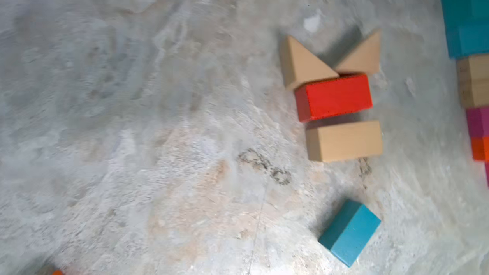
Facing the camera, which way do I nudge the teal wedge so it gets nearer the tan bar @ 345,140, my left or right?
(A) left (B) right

B

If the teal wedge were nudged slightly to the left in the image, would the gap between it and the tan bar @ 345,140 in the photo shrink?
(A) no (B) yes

B

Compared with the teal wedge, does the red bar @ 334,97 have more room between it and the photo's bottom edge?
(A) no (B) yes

A

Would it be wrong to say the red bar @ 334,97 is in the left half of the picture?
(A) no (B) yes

B

